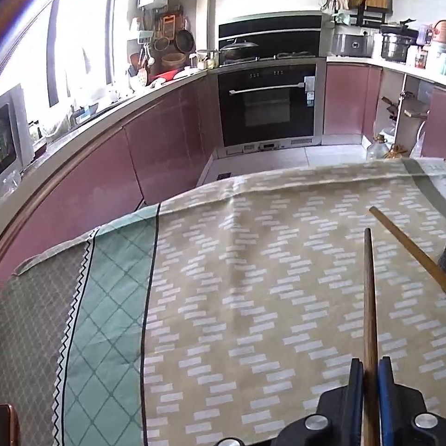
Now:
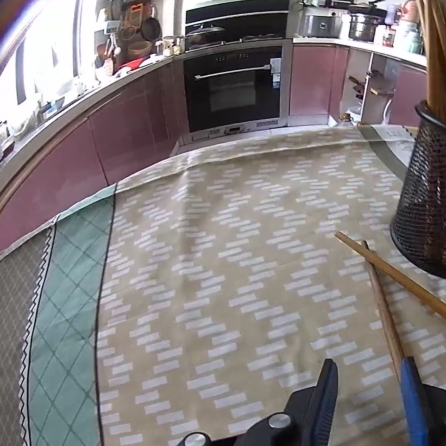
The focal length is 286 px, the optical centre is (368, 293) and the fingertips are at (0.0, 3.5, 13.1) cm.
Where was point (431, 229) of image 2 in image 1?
out of view
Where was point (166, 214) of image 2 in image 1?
[213, 242]
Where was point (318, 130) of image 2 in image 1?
[362, 162]
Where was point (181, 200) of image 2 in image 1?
[228, 230]
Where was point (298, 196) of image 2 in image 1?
[347, 233]
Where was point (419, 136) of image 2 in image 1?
out of view
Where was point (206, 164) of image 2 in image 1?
[252, 192]
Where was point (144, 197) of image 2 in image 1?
[188, 222]
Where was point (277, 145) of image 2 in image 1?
[323, 176]
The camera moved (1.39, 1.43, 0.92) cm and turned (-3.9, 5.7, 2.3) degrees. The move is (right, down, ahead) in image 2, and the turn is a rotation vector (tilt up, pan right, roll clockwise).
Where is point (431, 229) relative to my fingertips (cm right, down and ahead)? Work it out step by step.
Same point in image 1: out of view, so can't triangulate
Depth ≈ 17.0 cm
Right of the camera ≈ 3.9 cm
Down from the camera ≈ -3.9 cm
Offset = (right, down, depth) - fingertips = (3.9, -3.9, 17.0) - (0.0, 3.5, 13.1) = (3.9, -7.4, 3.9) cm
Between the fingers? no
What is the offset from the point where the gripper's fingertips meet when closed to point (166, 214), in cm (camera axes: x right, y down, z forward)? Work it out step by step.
Same point in image 1: (213, 242)
Lens distortion: too large to triangulate
Depth ≈ 18.1 cm
Right of the camera ≈ -16.3 cm
Down from the camera ≈ -6.4 cm
Offset = (right, down, depth) - fingertips = (-16.3, -6.4, 18.1) - (0.0, 3.5, 13.1) = (-16.3, -9.9, 5.0) cm
Between the fingers? no
